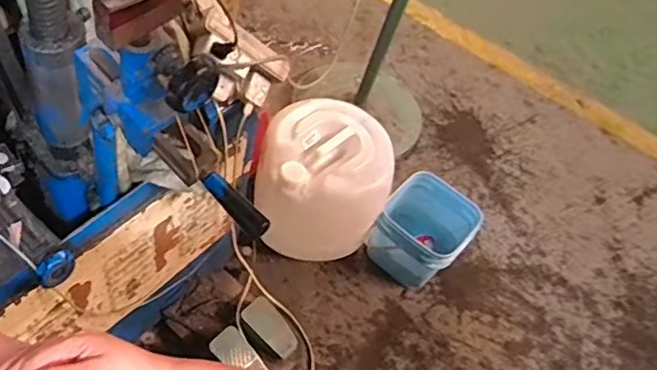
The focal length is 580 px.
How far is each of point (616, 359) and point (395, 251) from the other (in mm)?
627

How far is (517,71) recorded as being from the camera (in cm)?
222.7

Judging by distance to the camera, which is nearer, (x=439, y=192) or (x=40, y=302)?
(x=40, y=302)

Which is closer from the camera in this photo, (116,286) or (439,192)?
(116,286)

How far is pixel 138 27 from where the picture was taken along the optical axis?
1.628 ft

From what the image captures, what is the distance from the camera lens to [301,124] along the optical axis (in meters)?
1.381

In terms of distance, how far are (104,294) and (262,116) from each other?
765mm

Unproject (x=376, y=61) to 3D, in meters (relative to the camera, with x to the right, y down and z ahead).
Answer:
(0.120, -0.332, 1.640)

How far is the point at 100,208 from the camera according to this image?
0.878 meters

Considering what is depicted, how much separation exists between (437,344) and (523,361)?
0.220m

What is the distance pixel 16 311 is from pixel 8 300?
0.058 m

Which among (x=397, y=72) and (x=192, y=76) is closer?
(x=192, y=76)

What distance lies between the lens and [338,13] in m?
2.253

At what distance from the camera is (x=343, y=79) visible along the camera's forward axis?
1.959m

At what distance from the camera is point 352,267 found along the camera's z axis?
1.582 m

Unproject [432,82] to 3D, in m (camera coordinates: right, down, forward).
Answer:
(0.343, -0.351, 2.119)

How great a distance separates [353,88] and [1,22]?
50.06 inches

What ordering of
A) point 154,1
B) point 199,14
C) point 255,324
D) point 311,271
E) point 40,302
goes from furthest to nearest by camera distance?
1. point 311,271
2. point 255,324
3. point 199,14
4. point 40,302
5. point 154,1

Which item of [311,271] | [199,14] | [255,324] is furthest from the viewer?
[311,271]

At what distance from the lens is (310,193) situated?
1.322 meters

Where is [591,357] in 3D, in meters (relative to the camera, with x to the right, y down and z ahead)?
(0.649, 0.437, 1.590)

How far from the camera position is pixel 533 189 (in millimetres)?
1912

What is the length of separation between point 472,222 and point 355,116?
41.6cm
